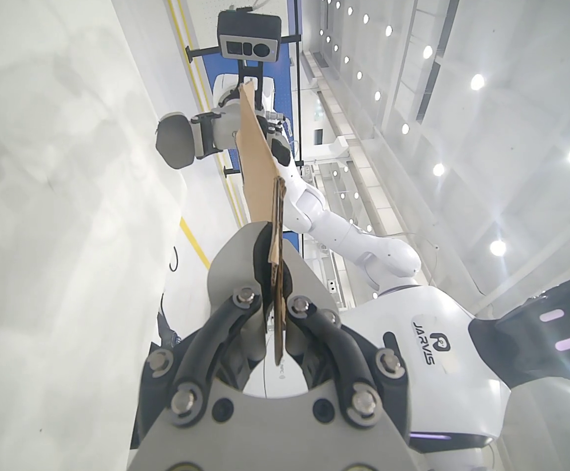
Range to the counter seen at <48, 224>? Maybe 24.6 cm.
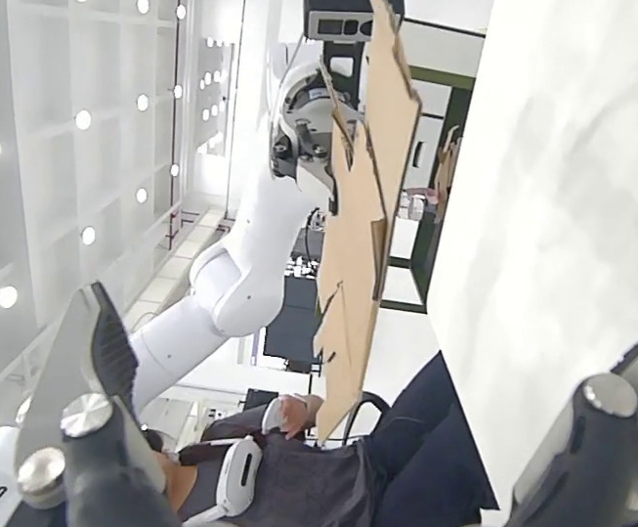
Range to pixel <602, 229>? Maybe 34.9 cm.
